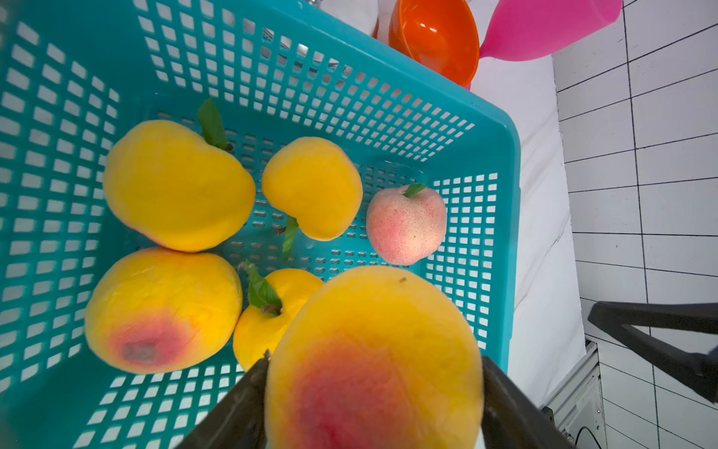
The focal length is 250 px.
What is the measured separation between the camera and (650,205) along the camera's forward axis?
0.421 metres

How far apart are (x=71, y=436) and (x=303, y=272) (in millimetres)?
141

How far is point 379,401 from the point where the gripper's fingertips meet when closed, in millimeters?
35

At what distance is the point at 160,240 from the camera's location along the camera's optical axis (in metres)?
0.151

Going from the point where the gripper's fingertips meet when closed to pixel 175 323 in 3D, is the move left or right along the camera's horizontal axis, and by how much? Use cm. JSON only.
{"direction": "left", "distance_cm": 10.8}

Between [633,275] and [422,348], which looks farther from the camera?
[633,275]

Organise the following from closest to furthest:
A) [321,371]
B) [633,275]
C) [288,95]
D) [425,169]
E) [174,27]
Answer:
[321,371]
[174,27]
[288,95]
[425,169]
[633,275]

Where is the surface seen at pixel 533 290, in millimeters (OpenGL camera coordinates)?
(288, -107, -438)

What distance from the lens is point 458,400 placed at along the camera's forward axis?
66 mm

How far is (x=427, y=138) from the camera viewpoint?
0.253m

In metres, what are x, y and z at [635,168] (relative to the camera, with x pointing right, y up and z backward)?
(0.455, 0.090, -0.426)

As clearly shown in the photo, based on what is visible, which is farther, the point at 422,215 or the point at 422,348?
the point at 422,215

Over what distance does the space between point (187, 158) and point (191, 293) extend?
73 mm

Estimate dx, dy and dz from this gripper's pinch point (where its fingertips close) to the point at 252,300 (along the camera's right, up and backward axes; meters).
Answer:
(-0.079, 0.002, -0.077)

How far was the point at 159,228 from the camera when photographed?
147mm

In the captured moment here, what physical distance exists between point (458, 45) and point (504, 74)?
15.8 cm

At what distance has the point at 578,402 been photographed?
502mm

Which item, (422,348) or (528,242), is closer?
(422,348)

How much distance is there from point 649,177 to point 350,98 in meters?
0.527

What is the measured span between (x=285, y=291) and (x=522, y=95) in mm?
466

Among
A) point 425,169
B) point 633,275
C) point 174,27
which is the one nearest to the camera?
point 174,27

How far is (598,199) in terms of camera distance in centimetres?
47.8

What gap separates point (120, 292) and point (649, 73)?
2.190ft

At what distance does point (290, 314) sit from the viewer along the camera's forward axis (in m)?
0.171

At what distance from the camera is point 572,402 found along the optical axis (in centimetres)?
49.2

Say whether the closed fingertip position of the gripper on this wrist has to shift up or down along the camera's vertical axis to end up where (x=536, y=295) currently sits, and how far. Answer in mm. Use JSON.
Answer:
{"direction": "down", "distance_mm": 65}

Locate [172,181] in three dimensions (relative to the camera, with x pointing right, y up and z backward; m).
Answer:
(-0.111, 0.023, -0.143)
